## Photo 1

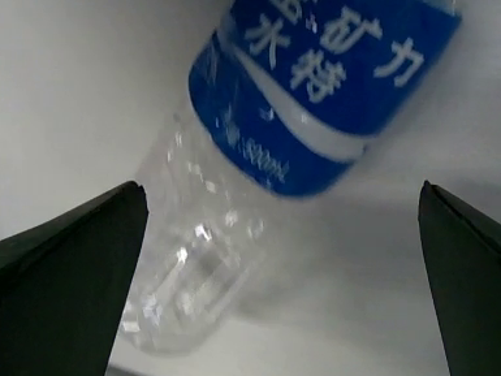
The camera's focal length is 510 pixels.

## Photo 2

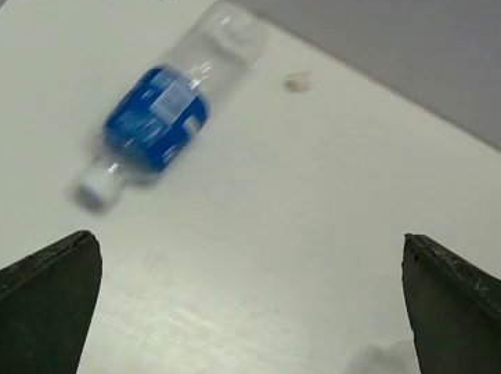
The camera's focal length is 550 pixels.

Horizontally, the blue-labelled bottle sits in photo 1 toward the right.
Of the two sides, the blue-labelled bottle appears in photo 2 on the left.
